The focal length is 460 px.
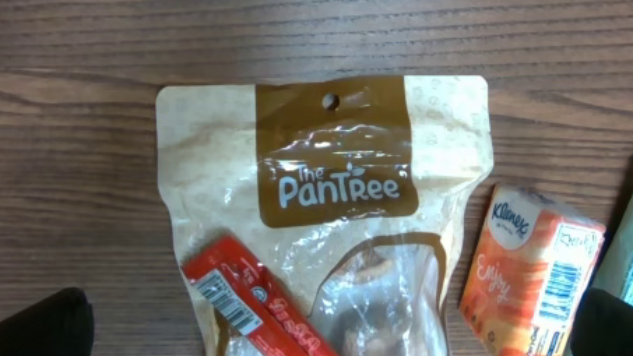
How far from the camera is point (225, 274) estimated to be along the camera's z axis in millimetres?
201

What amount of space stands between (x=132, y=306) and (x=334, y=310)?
10.0 cm

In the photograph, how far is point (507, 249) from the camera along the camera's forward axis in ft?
0.683

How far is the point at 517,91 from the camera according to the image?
22.2 centimetres

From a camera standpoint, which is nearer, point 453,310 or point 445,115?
point 445,115

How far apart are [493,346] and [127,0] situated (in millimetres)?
225

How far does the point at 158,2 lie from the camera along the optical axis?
0.639 ft

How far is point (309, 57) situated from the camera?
0.680 feet

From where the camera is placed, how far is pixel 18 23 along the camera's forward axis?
0.626 ft

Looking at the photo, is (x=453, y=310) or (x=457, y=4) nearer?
(x=457, y=4)

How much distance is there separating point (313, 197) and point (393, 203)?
0.035m

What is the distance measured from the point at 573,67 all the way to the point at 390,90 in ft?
0.319

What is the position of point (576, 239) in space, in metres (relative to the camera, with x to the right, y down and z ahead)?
(0.107, 0.025, 0.184)

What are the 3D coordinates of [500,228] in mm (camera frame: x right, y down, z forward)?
(88, 24, 216)

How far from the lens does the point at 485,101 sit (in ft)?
0.719

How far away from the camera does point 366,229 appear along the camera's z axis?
0.201 m

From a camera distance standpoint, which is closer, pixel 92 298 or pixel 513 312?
pixel 513 312

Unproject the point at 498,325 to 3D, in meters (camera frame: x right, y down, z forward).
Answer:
(0.083, 0.068, 0.209)

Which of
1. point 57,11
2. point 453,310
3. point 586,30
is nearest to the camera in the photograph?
point 57,11

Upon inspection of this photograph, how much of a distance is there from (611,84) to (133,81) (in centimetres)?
23.5

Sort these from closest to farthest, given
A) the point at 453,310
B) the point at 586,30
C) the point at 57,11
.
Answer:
the point at 57,11, the point at 586,30, the point at 453,310

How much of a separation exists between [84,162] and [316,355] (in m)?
0.137

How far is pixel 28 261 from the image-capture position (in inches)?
8.51
